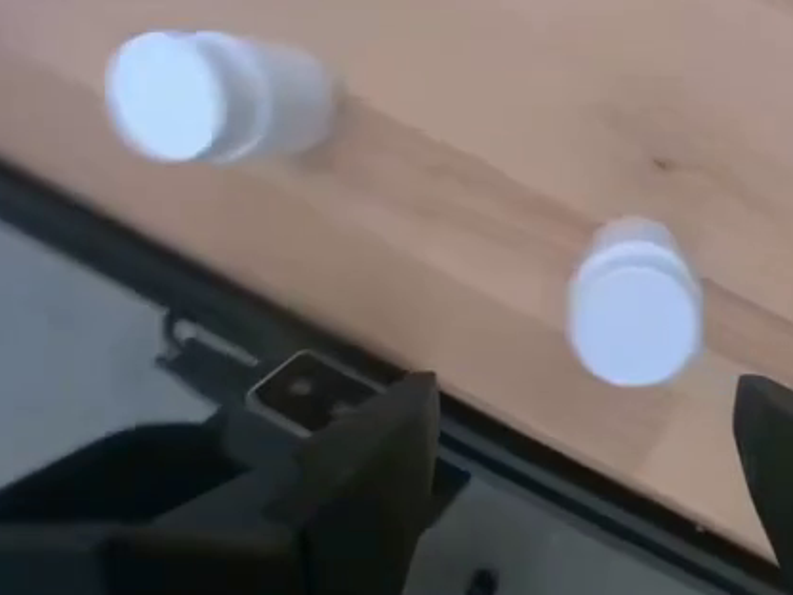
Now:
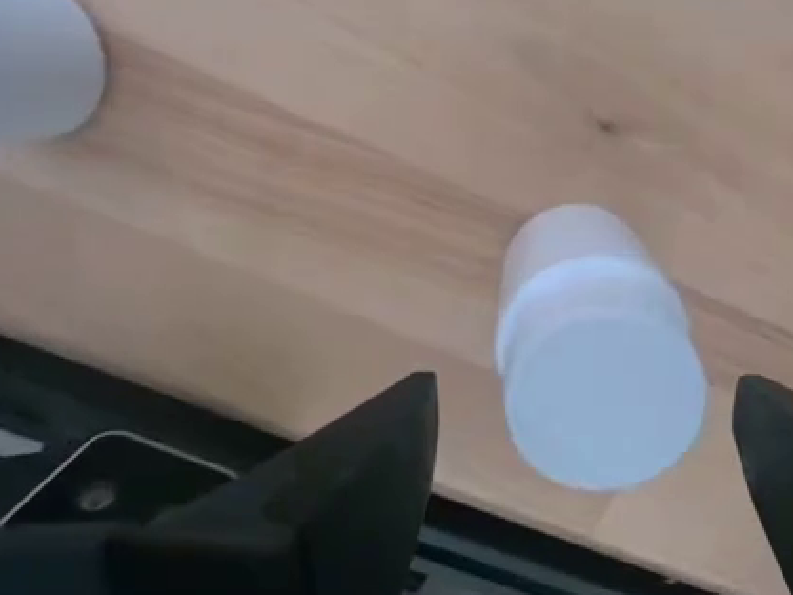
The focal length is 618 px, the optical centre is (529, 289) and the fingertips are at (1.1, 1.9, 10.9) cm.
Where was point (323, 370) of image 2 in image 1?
[443, 326]
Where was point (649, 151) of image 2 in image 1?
[694, 184]
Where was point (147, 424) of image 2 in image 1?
[327, 348]
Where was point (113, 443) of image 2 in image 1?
[307, 358]
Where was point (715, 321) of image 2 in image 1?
[734, 309]
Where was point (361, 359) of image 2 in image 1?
[470, 318]
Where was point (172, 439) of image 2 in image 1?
[341, 359]
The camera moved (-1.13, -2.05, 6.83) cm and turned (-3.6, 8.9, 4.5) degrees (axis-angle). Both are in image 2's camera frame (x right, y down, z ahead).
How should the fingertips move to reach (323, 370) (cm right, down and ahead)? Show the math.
Same point in image 1: (443, 326)
Lens distortion: small
Without the rotation = (443, 326) rotated by (3.6, -8.9, -4.5) degrees = (344, 298)
Parallax in y = 298 - 370 = -72 px
Pixels from centre = 298 - 289 = 9 px
Depth = (focal length * move down - pixels from centre * move ahead) / parallax = (618 * (-2.05) - 9 * 6.83) / (-72) = (-1266.9 - 61.47) / (-72) = -1328.37 / (-72) = 18.4 cm
Right of the camera = (x - centre x) * depth / focal length = (323 - 529) * 18.4 / 618 = -6.1 cm
Down from the camera = (y - centre y) * depth / focal length = (370 - 289) * 18.4 / 618 = 2.4 cm
From the fingertips = (right, down, depth) - fingertips = (-6.1, 2.4, 18.4) - (1.1, 1.9, 10.9) = (-7.2, 0.5, 7.5) cm
Between the fingers? no
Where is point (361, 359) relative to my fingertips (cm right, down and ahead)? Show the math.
Same point in image 1: (470, 318)
Lens distortion: small
Without the rotation = (470, 318) rotated by (3.6, -8.9, -4.5) degrees = (372, 288)
Parallax in y = 288 - 359 = -71 px
Pixels from centre = 288 - 289 = -1 px
Depth = (focal length * move down - pixels from centre * move ahead) / parallax = (618 * (-2.05) - (-1) * 6.83) / (-71) = (-1266.9 - (-6.83)) / (-71) = -1260.07 / (-71) = 17.7 cm
Right of the camera = (x - centre x) * depth / focal length = (361 - 529) * 17.7 / 618 = -4.8 cm
Down from the camera = (y - centre y) * depth / focal length = (359 - 289) * 17.7 / 618 = 2.0 cm
From the fingertips = (right, down, depth) - fingertips = (-4.8, 2.0, 17.7) - (1.1, 1.9, 10.9) = (-5.9, 0.1, 6.8) cm
Between the fingers? no
